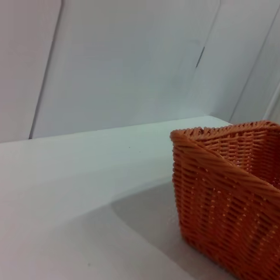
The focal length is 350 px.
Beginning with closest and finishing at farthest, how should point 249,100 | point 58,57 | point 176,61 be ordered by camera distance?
point 58,57, point 176,61, point 249,100

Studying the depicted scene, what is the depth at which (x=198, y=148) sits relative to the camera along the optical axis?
0.36 m

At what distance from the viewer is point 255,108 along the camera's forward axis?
127.8cm

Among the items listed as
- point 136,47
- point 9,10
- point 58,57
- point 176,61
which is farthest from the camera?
point 176,61

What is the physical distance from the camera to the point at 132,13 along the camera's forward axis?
57.5 centimetres

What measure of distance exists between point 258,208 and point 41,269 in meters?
0.20

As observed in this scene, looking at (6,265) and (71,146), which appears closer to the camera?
(6,265)

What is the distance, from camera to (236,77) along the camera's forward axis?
1.01 metres

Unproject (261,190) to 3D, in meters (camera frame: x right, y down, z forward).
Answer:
(0.108, 0.045, 0.316)

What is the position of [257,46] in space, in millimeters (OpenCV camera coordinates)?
(335, -266, 1019)

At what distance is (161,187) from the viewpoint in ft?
1.78

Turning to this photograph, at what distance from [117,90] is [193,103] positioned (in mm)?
311

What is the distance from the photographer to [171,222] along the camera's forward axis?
0.46m

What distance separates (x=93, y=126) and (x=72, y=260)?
0.33 m

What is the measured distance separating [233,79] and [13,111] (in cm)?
68.2

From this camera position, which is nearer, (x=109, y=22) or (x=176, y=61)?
(x=109, y=22)

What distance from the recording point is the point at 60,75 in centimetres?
52.7

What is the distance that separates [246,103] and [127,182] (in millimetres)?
778

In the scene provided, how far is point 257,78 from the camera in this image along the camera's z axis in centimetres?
113.8

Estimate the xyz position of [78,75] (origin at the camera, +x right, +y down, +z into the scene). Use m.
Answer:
(-0.095, -0.100, 0.555)

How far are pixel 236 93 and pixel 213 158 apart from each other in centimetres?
76.8

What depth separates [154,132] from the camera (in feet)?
2.54

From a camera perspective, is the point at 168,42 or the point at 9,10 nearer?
the point at 9,10
